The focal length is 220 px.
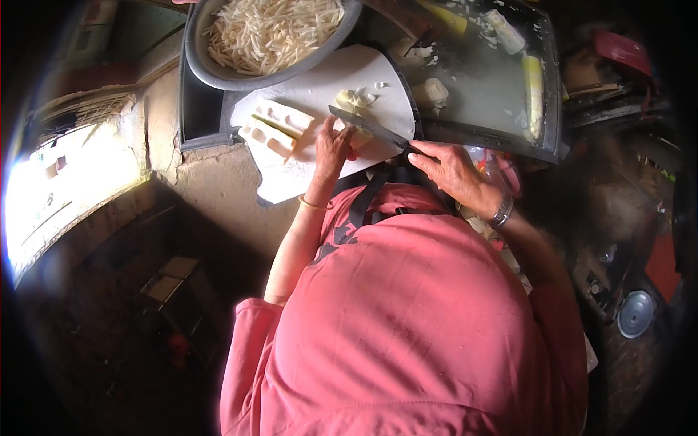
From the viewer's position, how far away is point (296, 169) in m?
0.469

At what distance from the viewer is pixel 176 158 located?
1267 millimetres

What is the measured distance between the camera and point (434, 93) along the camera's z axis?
44.0cm

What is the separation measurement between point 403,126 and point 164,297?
179.7cm

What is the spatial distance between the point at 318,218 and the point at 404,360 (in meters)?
0.266

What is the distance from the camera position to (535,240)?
23.9 cm

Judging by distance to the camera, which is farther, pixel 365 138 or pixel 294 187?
pixel 294 187

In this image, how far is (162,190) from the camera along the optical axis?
1399 mm

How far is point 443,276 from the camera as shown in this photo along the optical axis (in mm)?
170

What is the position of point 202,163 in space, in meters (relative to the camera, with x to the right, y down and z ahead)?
(-1.057, -0.407, 1.275)

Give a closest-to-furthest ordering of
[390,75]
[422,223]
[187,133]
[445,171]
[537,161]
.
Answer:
[422,223] → [445,171] → [390,75] → [187,133] → [537,161]

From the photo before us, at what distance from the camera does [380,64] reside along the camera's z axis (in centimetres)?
39.0

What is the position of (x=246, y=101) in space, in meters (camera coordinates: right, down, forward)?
(-0.247, -0.280, 0.421)

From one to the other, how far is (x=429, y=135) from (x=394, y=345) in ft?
1.425

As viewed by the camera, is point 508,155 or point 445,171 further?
point 508,155

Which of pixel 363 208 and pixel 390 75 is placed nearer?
pixel 363 208

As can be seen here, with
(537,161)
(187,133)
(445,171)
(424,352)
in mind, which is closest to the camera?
(424,352)

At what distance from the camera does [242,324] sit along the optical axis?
0.233 meters

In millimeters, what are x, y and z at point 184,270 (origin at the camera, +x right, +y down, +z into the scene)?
(-1335, 388, 1369)

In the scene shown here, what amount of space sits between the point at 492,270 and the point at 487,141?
0.406m

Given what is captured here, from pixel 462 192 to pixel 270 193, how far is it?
40.0 centimetres

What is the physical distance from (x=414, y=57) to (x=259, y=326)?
60.2cm

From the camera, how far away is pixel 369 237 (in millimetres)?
261
